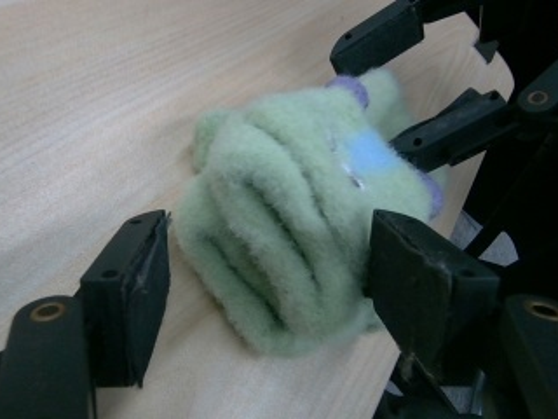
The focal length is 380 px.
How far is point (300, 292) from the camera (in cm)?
10.5
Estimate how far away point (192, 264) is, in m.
0.120
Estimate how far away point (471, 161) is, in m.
0.234
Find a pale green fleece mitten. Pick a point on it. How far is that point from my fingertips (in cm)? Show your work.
Where the fingertips would meet: at (271, 234), depth ~ 11.4 cm
Pale green fleece mitten: at (299, 166), depth ~ 10.1 cm
Forward = object depth - fingertip depth = 10.1 - 11.4 = -1.3 cm
Right of the fingertips ~ 0.6 cm
Down from the fingertips ~ -1.9 cm
Straight-line distance = sqrt(forward**2 + right**2 + down**2) = sqrt((-1.3)**2 + 0.6**2 + (-1.9)**2) = 2.4 cm
